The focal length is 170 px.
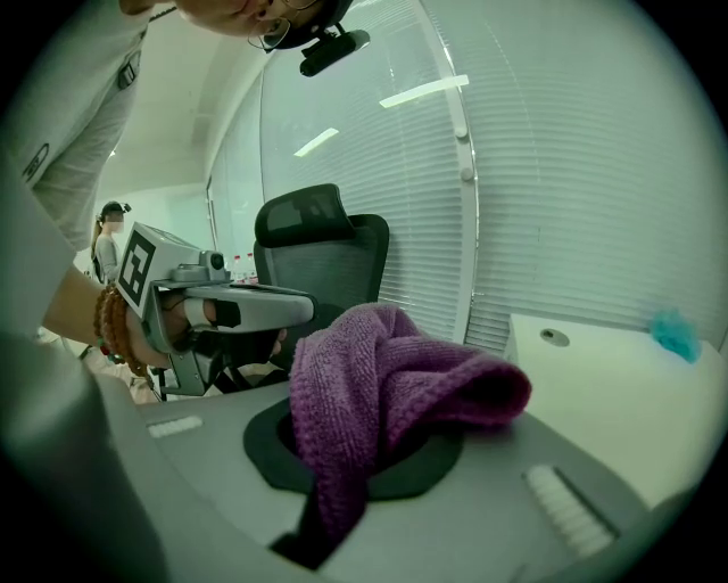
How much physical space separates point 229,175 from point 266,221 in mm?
1716

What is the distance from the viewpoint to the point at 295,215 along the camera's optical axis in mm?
508

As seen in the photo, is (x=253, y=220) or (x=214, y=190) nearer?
(x=253, y=220)

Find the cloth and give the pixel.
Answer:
(387,375)

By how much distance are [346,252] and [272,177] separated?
0.797 m

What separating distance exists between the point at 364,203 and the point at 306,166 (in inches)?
14.81

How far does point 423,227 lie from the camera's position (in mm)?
470

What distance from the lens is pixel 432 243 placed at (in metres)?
0.467

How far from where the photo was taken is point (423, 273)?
0.509m

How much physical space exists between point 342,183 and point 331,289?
1.312 ft

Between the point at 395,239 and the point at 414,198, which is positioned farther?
the point at 395,239

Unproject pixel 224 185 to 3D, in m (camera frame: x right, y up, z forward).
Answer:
(-1.649, 1.220, 1.566)

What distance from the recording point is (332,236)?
513 millimetres

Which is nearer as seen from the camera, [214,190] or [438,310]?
[438,310]

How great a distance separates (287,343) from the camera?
0.583 metres

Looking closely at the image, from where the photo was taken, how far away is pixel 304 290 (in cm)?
57.1

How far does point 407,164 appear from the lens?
0.436 meters

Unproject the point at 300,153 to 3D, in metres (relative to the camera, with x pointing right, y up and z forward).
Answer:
(-0.286, 0.627, 0.667)
